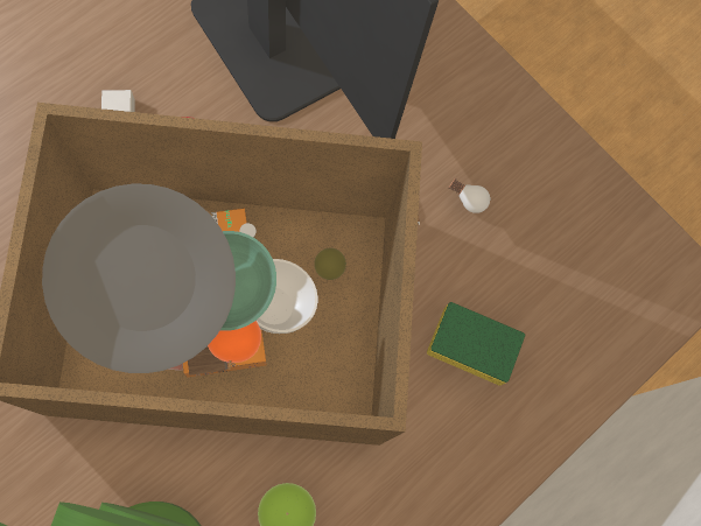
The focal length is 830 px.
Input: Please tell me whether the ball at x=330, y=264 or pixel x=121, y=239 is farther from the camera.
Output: the ball at x=330, y=264
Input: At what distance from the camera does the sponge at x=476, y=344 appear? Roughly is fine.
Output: 101 centimeters
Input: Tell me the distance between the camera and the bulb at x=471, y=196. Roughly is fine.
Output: 106 centimeters
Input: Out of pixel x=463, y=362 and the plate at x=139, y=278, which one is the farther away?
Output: pixel x=463, y=362
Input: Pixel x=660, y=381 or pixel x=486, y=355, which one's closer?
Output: pixel x=486, y=355
